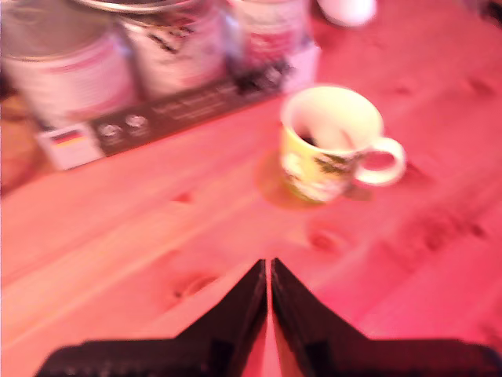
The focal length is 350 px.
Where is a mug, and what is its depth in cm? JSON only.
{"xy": [332, 126], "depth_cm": 35.2}
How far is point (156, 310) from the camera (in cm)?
28.3
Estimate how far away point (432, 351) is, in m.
0.053
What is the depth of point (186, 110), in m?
0.374
